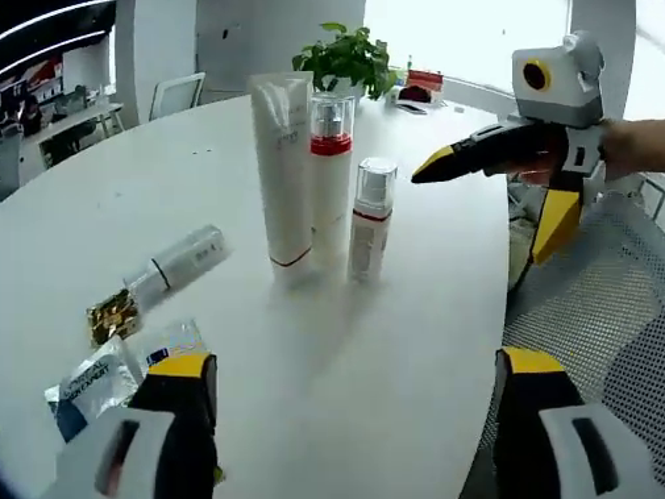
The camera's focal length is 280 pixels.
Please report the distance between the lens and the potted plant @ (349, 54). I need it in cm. Around 78.8 centimeters
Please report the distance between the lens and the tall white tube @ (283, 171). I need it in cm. Around 19.3 centimeters
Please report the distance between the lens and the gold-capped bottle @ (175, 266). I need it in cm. Around 25.1 centimeters
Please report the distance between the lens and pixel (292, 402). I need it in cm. Around 18.1 centimeters
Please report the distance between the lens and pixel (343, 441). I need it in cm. Around 15.9 centimeters
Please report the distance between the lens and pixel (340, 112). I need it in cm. Around 21.4 centimeters
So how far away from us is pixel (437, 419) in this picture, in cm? Around 16.9 centimeters
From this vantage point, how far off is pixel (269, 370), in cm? Around 20.1 centimeters
